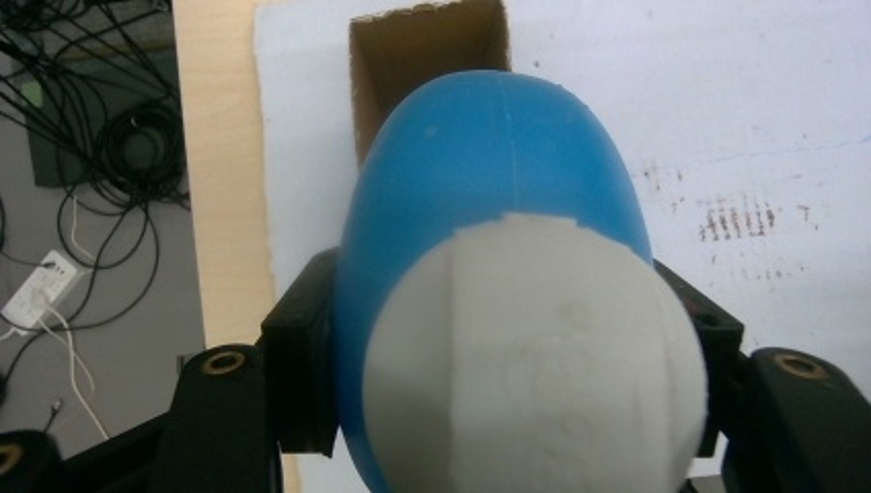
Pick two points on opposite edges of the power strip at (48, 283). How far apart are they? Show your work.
True span ≈ 22.3 cm
Edges: (15, 325), (68, 260)
Span in the image = sqrt((68 - 15)^2 + (325 - 260)^2) = 84 px
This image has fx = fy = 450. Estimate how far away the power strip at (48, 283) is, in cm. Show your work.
Distance = focal length * true span / span in the image = 450 * 22.3 / 84 = 119.5 cm
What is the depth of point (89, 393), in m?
1.153
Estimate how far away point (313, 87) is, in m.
0.446
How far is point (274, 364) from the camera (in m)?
0.073
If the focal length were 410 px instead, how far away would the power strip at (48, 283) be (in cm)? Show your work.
Distance = focal length * true span / span in the image = 410 * 22.3 / 84 = 108.8 cm
